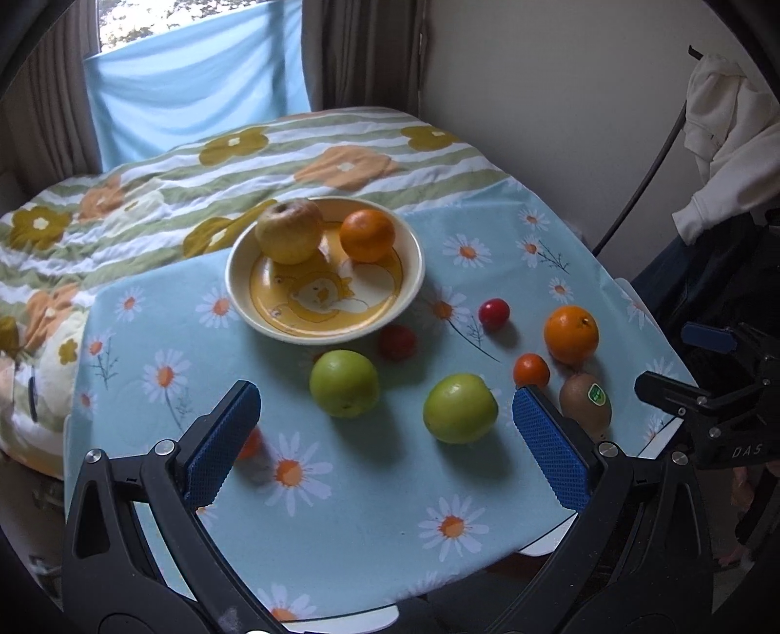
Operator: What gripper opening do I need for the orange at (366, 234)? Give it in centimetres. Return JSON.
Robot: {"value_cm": 5.6}
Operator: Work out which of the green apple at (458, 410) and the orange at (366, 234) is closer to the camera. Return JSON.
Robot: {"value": "green apple"}
